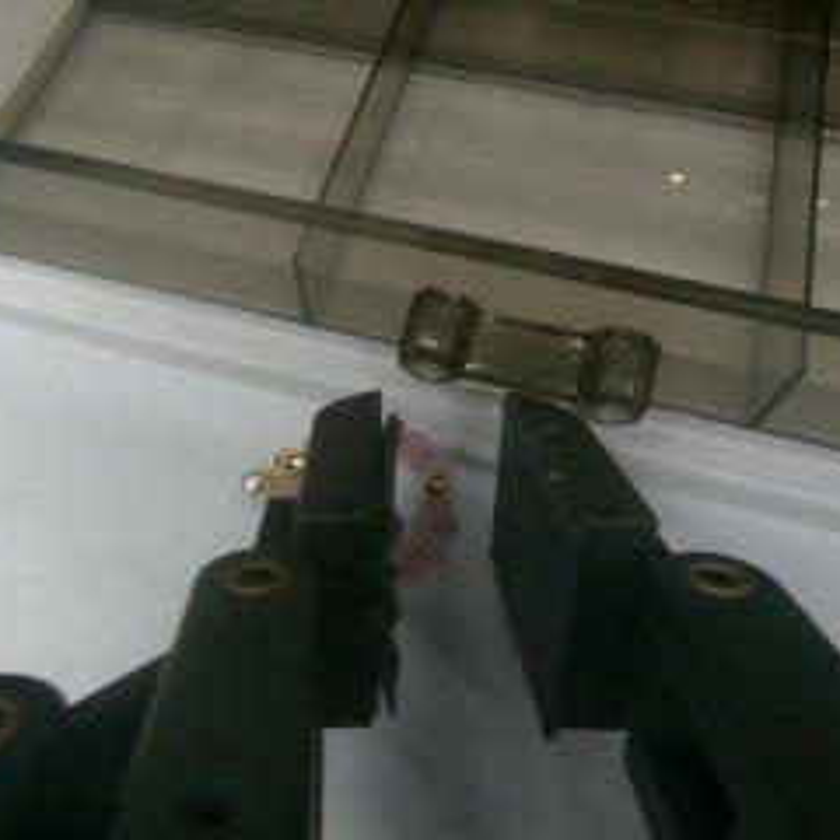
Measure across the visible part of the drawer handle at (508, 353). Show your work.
True span ≈ 3.4 cm
Opposite edges: (405, 331), (652, 384)
Span in the image = √((652 - 405)² + (384 - 331)²) = 253 px
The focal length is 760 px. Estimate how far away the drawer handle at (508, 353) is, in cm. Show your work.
Depth = focal length · true span / span in the image = 760 · 3.4 / 253 = 10.2 cm
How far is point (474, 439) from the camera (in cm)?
11.9
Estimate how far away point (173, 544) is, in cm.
11.4
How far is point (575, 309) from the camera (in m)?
0.102
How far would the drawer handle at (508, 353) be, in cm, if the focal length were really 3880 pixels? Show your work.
Depth = focal length · true span / span in the image = 3880 · 3.4 / 253 = 52.1 cm
